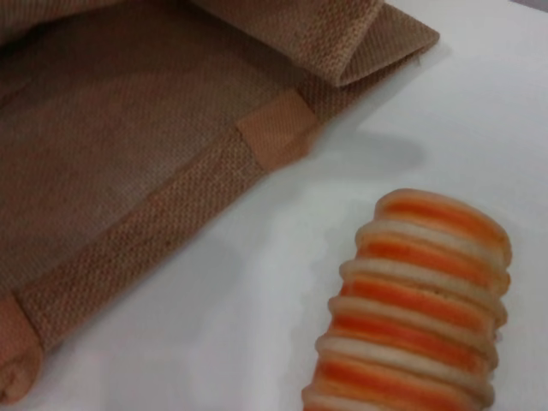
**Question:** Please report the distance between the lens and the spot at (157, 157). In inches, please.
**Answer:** Close to 9.9 in.

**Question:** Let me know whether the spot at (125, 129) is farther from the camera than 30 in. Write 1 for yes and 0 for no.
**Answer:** 0

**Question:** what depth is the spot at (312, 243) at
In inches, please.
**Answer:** 9.1 in or so.

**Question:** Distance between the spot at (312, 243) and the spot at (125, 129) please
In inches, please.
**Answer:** About 4.4 in, straight-line.

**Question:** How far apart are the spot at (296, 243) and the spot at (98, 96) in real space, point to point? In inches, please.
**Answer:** Just about 5.2 in.

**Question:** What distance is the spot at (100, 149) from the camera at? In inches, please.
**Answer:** The depth is 10.1 in.

